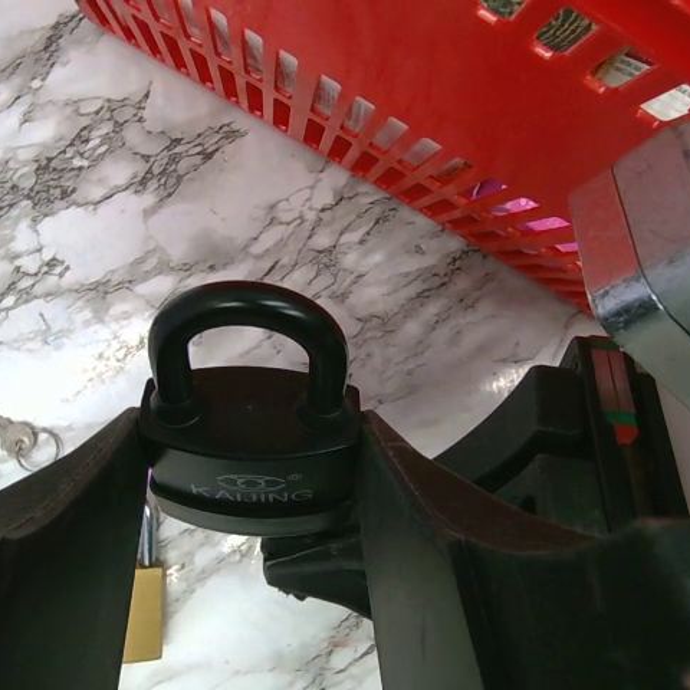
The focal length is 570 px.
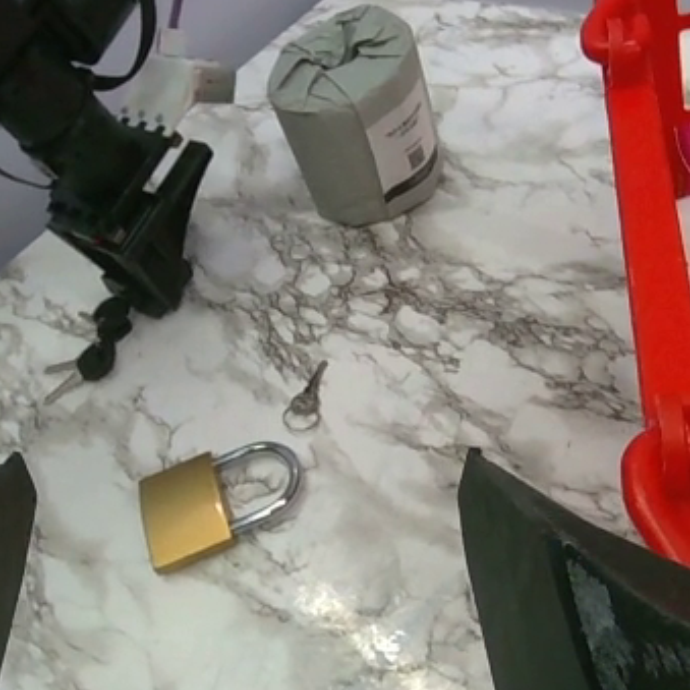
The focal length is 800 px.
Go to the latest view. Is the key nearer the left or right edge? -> Left
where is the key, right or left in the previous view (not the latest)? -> Left
